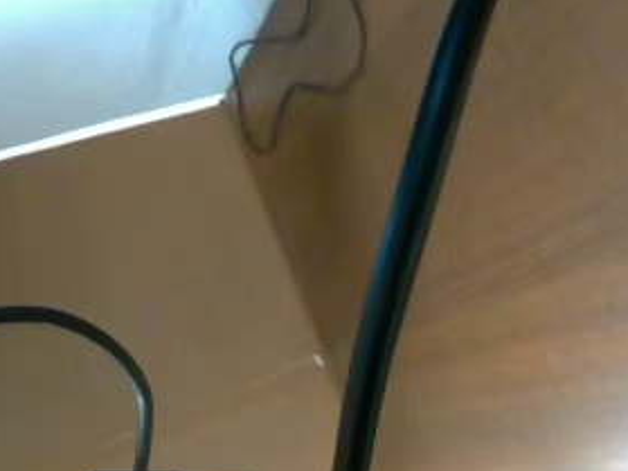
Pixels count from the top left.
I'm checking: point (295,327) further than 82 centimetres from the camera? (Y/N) Y
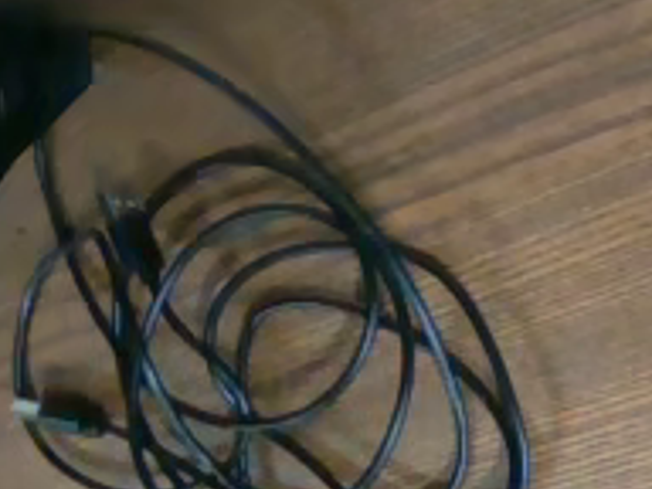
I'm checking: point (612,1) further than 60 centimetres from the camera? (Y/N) N
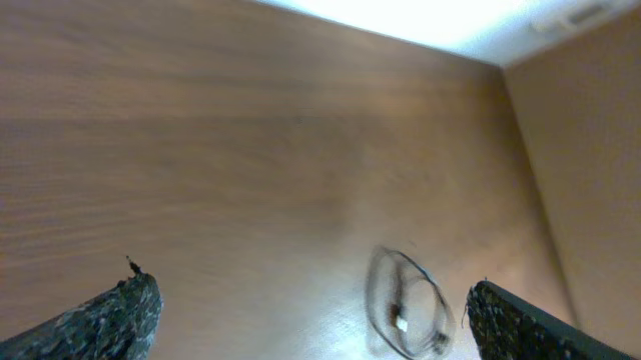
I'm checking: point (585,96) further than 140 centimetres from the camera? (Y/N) N
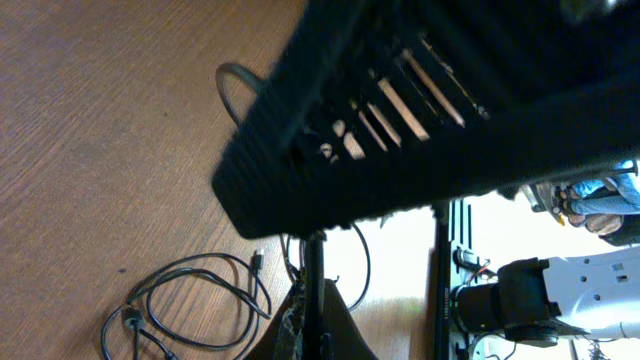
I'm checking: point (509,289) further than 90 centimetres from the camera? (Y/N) N
